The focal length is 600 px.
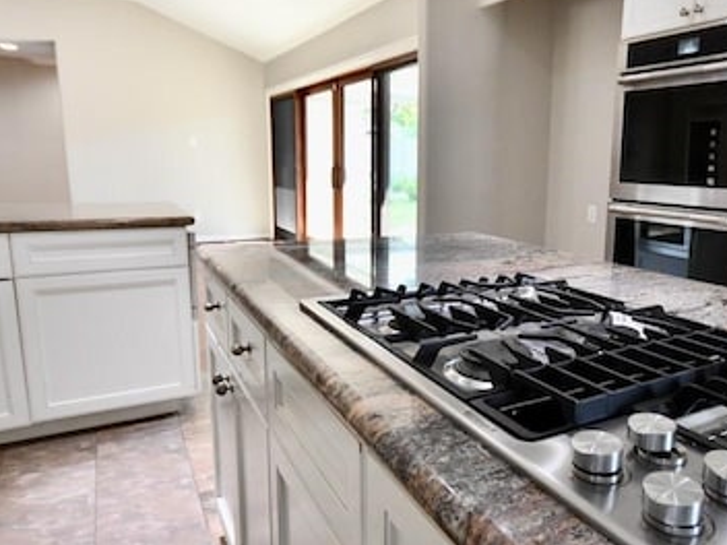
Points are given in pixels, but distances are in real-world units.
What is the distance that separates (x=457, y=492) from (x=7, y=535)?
2122mm

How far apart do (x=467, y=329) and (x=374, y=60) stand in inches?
165

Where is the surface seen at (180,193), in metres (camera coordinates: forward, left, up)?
(7.92, 2.22, 1.00)

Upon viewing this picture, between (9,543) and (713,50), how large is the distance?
2898mm

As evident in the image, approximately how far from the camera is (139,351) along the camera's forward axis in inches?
108

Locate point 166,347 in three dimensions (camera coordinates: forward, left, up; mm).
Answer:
(2785, 834, -327)

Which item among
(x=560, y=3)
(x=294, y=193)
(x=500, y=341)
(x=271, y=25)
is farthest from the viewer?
(x=294, y=193)

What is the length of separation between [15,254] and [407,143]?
298cm

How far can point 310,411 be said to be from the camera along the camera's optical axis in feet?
3.09

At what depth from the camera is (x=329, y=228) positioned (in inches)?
259

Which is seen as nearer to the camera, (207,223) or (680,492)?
(680,492)

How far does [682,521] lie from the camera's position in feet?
1.38

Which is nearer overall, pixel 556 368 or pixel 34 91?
pixel 556 368

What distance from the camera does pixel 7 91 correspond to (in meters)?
8.68

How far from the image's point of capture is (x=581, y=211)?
11.1ft

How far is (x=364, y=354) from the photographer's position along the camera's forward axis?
884mm

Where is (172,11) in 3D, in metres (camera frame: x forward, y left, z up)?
(7.12, 2.10, 2.96)

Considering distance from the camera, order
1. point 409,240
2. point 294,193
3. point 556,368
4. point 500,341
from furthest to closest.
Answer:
point 294,193 > point 409,240 > point 500,341 > point 556,368

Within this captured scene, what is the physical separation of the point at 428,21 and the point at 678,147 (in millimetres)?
1605

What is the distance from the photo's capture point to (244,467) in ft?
4.91

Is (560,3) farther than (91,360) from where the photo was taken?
Yes

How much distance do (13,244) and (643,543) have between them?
256 cm

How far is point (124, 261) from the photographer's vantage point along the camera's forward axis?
104 inches
